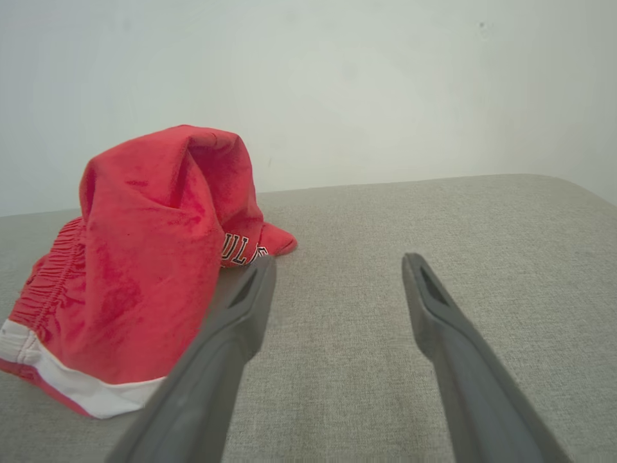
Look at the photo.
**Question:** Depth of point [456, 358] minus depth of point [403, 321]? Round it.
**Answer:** -0.15 m

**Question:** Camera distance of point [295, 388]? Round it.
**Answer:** 0.19 m

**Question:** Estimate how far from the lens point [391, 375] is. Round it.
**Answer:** 0.18 m

